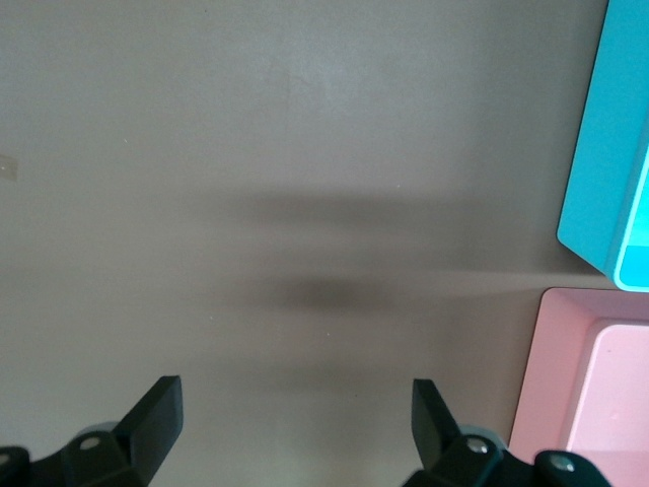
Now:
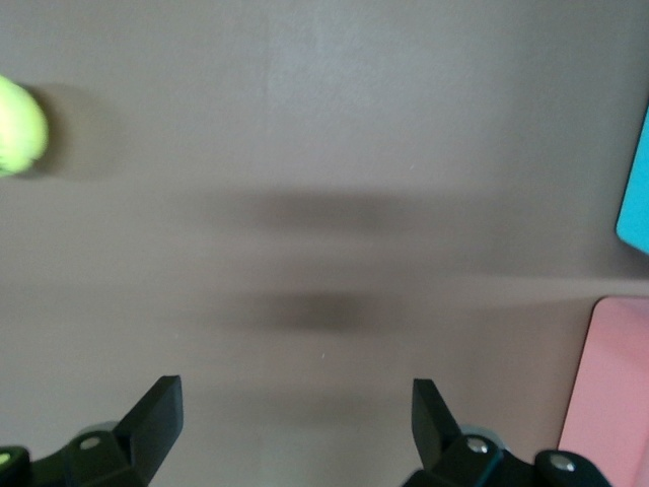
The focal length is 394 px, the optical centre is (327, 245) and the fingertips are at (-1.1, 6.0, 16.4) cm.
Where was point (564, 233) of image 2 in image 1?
[517, 237]
